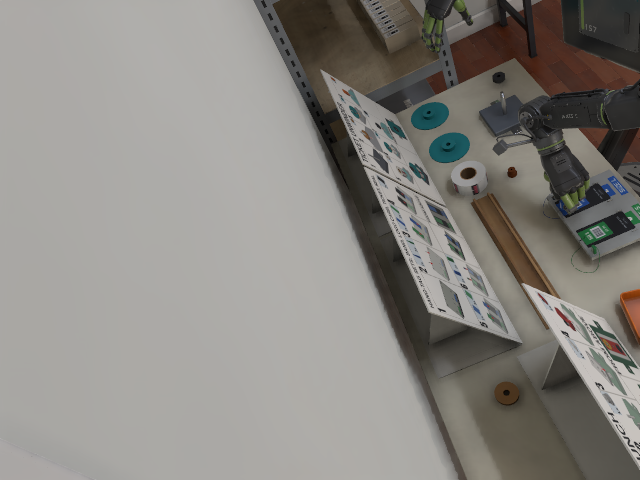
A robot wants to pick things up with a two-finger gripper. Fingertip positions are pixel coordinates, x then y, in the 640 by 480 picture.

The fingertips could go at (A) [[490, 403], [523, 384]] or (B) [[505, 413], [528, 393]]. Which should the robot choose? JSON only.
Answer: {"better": "A", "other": "slips"}

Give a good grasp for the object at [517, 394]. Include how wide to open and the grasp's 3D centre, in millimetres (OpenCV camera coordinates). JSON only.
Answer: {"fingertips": [[489, 397], [524, 389]], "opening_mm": 71, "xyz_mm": [380, 312, 1195]}

